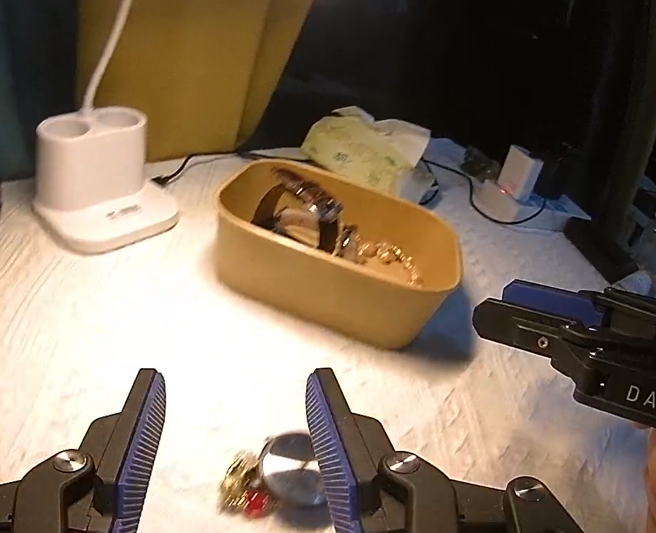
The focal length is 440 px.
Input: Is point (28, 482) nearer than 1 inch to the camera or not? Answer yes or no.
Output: no
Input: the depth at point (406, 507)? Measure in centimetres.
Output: Roughly 7.1 centimetres from the viewpoint.
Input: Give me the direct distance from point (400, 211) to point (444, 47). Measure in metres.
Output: Just about 0.744 metres.
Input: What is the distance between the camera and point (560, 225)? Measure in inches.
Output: I'd say 21.3 inches.
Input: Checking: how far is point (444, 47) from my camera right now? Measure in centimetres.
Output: Maybe 88.5 centimetres.
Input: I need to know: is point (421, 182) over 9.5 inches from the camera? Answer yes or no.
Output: yes
